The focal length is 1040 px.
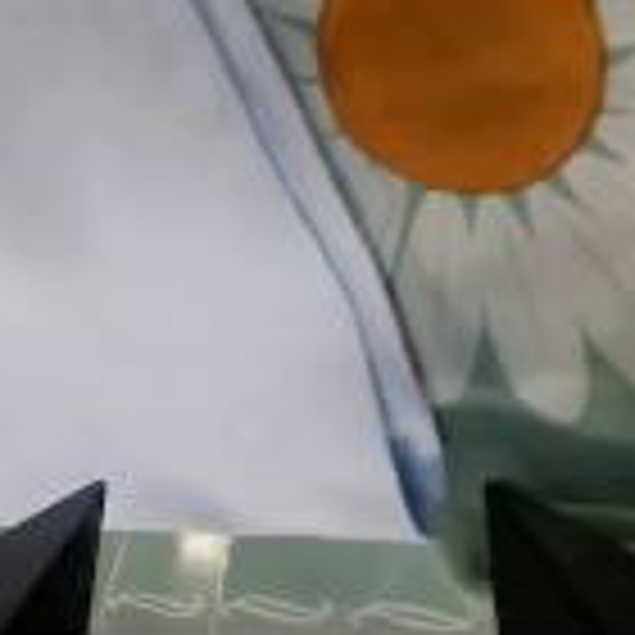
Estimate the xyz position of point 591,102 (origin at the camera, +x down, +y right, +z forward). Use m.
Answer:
(-0.027, 0.035, 0.132)

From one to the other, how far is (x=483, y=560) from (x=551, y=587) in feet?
0.118

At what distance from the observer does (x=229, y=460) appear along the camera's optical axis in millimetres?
208

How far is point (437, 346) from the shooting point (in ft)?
0.562

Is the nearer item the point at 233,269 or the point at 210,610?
the point at 233,269

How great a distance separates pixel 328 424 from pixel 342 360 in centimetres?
1.7

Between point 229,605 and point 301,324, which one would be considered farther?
point 229,605

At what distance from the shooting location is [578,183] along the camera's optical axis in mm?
140

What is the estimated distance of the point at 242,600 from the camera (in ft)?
0.791

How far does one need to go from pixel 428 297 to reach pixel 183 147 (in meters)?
0.045

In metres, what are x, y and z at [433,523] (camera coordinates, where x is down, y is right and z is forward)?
(0.040, 0.022, 0.201)

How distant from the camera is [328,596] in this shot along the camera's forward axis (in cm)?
22.8

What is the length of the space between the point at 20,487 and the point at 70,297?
0.070 meters

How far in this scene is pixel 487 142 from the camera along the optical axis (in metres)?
0.141

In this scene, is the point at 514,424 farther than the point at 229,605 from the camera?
No

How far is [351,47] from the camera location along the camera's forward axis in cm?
13.9

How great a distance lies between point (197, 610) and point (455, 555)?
0.077m

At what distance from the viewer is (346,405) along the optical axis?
0.187 metres

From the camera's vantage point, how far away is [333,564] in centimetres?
22.2

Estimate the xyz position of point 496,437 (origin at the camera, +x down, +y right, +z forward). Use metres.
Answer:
(0.021, 0.031, 0.178)

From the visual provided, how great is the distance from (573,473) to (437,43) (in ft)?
0.259
